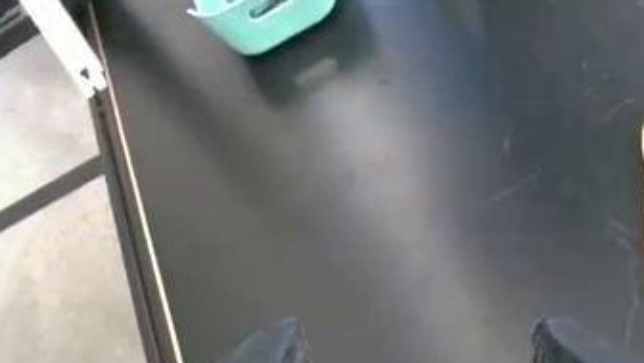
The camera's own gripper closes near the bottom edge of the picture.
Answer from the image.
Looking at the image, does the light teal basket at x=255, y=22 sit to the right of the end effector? no
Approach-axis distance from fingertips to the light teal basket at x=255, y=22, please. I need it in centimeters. 35.2cm
